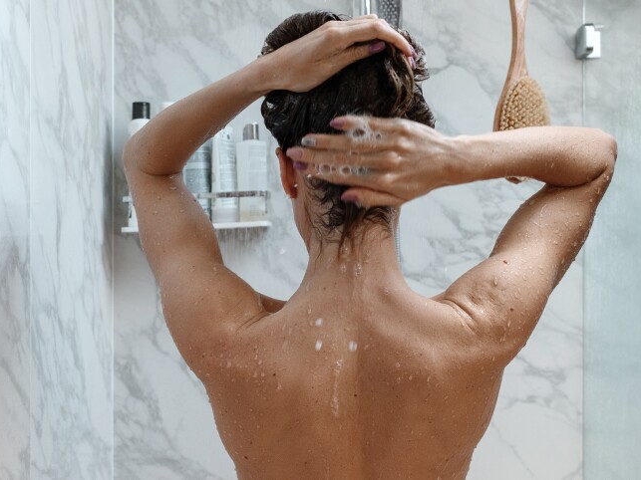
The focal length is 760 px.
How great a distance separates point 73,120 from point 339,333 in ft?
2.97

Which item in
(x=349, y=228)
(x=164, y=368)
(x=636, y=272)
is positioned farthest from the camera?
(x=164, y=368)

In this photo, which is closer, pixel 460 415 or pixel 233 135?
pixel 460 415

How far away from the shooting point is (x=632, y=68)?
5.34 feet

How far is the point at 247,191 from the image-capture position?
1795 millimetres

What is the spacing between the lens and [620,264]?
1.71 meters

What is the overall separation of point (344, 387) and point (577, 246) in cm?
42

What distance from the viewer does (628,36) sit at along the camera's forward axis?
163 cm

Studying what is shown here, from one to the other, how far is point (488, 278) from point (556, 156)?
216mm

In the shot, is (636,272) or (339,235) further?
(636,272)

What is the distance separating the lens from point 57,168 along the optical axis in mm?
1534

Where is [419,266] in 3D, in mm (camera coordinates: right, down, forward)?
(248, 66, 1890)

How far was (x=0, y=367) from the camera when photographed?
1229 mm

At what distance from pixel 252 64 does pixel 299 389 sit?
0.45 meters

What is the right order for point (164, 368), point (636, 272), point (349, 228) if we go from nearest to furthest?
point (349, 228), point (636, 272), point (164, 368)

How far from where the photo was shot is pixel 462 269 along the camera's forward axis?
1888 millimetres

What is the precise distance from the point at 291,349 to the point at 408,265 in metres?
0.91

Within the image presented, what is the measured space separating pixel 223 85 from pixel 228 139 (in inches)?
29.1

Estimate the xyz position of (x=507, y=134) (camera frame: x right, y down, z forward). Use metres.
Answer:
(0.27, -0.15, 1.09)

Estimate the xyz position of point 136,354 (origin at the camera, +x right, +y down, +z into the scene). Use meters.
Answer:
(-0.46, 0.29, 1.92)

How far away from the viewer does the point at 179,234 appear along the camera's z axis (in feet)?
3.75

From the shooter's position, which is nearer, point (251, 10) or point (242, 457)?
point (242, 457)

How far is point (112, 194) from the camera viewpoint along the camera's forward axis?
6.18 ft
